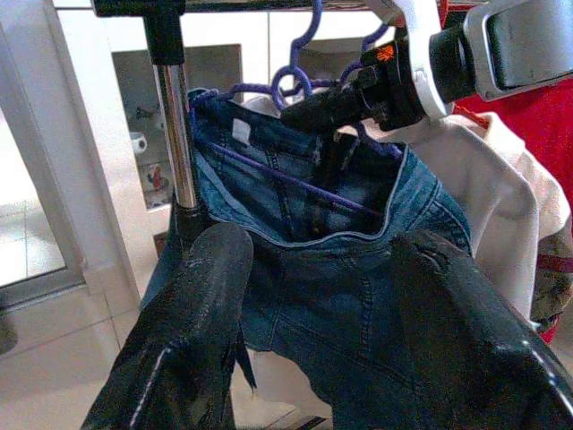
Which of the two, point (75, 262) or point (473, 162), is further from the camera? Answer in a sentence. I think point (75, 262).
Looking at this photo, is point (116, 218) or the jeans at (340, 270) farther from where the picture was taken? Tell me briefly. point (116, 218)
How far from the camera would you say point (202, 218) is? Answer in a sentence. The camera is 32.0 cm from point (202, 218).
